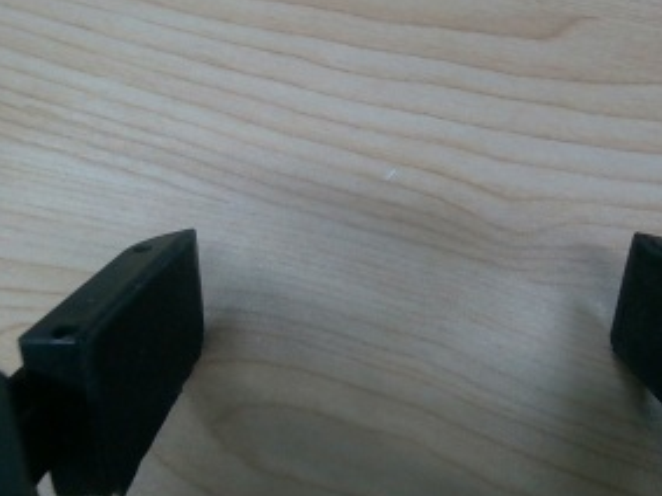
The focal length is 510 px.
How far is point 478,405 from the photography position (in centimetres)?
9.7

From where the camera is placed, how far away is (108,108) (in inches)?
5.30

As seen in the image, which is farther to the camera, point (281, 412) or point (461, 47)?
point (461, 47)

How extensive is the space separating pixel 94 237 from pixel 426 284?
0.08 m

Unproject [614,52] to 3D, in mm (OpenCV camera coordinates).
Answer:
(77, -53, 133)

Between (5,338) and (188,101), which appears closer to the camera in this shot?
(5,338)

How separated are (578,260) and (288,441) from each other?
7.2 centimetres

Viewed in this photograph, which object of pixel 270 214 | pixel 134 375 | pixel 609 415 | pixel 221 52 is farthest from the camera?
pixel 221 52

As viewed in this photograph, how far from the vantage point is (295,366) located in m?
0.10

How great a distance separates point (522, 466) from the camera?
92 mm

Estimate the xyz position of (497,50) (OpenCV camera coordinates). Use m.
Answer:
(0.045, -0.054, 0.135)

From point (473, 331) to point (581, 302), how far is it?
24mm

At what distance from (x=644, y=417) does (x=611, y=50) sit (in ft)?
0.32

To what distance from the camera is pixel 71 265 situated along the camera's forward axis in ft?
0.38

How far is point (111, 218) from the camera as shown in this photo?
12.0cm

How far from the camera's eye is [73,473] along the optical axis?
0.07m

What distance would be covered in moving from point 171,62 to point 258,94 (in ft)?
0.09

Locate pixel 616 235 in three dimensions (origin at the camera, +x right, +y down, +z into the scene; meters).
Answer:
(0.064, -0.003, 0.111)

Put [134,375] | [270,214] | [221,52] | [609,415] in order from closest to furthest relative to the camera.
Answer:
1. [134,375]
2. [609,415]
3. [270,214]
4. [221,52]

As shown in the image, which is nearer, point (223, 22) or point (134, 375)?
point (134, 375)

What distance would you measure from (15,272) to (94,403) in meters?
0.07

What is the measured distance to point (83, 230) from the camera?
0.12 m

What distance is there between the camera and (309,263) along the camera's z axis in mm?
112
